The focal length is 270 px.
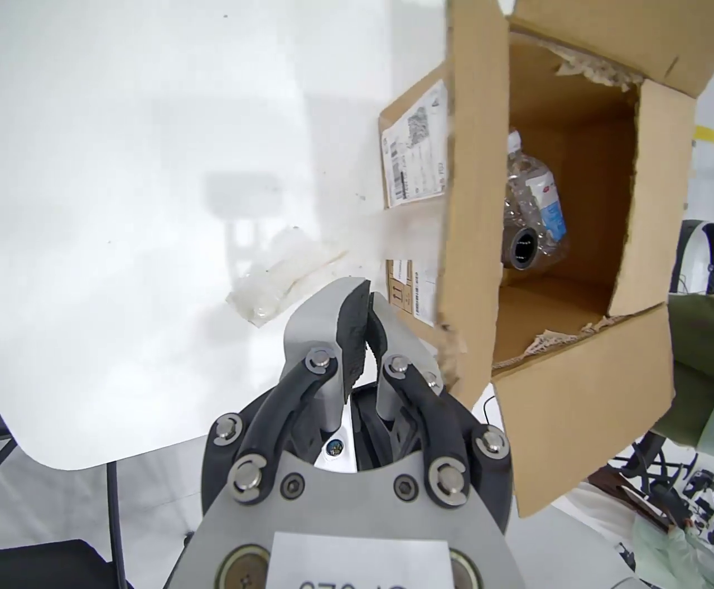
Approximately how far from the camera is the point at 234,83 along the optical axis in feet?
0.75

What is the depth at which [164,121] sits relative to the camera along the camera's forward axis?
0.22 metres

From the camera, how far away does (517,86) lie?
8.51 inches

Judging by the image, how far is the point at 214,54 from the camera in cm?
21.9

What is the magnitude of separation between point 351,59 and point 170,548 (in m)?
1.64

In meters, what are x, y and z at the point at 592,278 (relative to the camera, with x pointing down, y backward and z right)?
(-0.029, -0.352, 0.341)

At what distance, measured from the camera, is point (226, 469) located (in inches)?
2.50

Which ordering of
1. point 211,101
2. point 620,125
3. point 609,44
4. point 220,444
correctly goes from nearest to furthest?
1. point 220,444
2. point 609,44
3. point 211,101
4. point 620,125

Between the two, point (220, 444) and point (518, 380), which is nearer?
point (220, 444)

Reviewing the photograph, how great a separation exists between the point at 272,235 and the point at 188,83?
14.7 cm

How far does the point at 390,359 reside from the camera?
0.310ft

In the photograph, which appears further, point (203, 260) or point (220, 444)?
point (203, 260)

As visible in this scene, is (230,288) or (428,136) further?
(230,288)

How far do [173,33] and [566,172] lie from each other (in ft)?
1.62

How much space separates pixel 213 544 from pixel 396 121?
300mm

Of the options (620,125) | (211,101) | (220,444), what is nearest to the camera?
(220,444)

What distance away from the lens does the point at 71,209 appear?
210 mm

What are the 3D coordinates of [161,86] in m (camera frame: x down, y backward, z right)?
(-0.182, -0.212, -0.157)

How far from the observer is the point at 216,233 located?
0.26 m

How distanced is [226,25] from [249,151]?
0.11 metres

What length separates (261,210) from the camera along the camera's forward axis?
265mm

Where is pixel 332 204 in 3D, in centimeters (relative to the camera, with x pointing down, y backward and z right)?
(-10.3, -28.8, -1.5)
